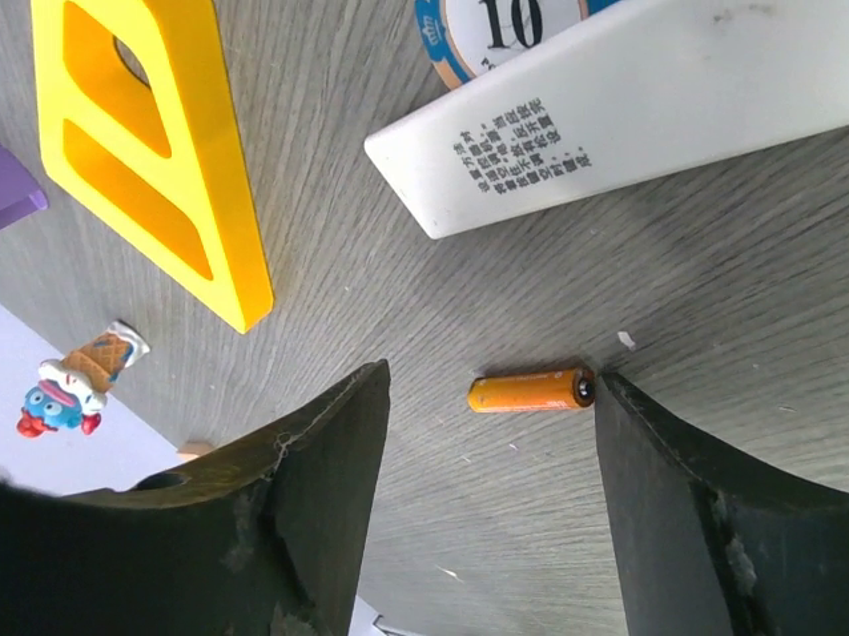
1. What left-right shift would put the TCP in line with the yellow triangle? Tell me briefly.
Probably 10.0 centimeters left.
2. Does the orange battery sit on the left-hand side of the gripper in this picture? (yes/no)
No.
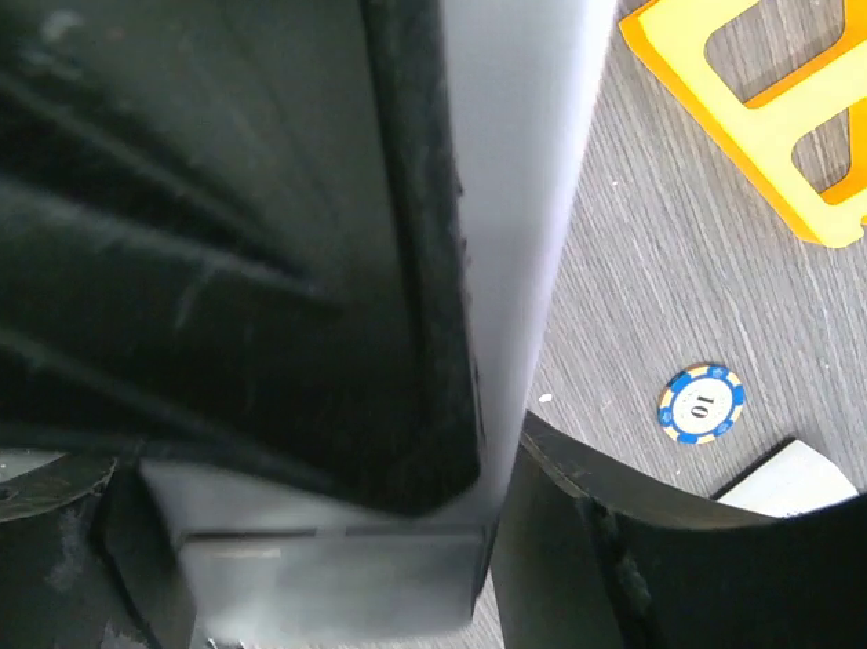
3. What left-right shift would put the TCP in line with the yellow triangle? Tell me briefly.
Probably 18.4 centimeters right.
